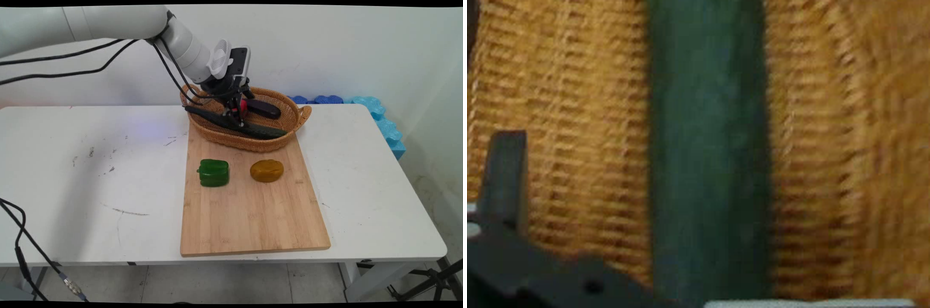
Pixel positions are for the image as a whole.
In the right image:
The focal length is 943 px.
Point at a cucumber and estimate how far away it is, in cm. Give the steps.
Position in the image: (704, 66)
Edge pixels: (649, 57), (765, 54)
Size in the image = sqrt((765 - 649)^2 + (57 - 54)^2) = 116 px
Real size ≈ 3.5 cm
Depth = focal length * real size / size in the image = 943 * 3.5 / 116 = 28.5 cm
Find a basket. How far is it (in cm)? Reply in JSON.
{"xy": [890, 33], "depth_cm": 29.5}
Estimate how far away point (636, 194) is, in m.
0.327
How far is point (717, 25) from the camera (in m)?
0.281
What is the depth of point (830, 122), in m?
0.304
